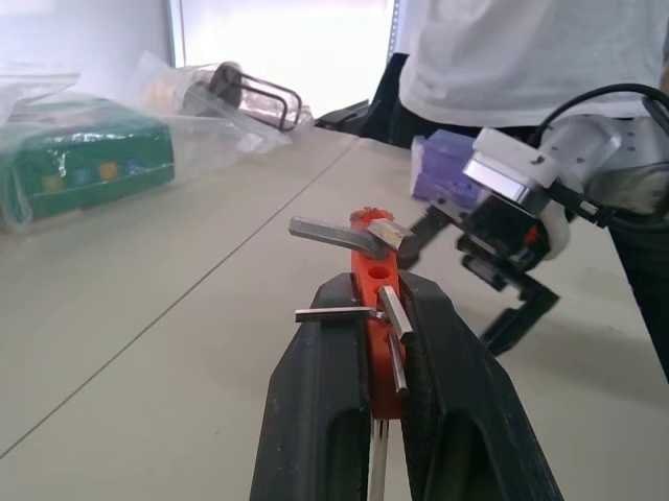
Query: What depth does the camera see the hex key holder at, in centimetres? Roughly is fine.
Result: 9 centimeters
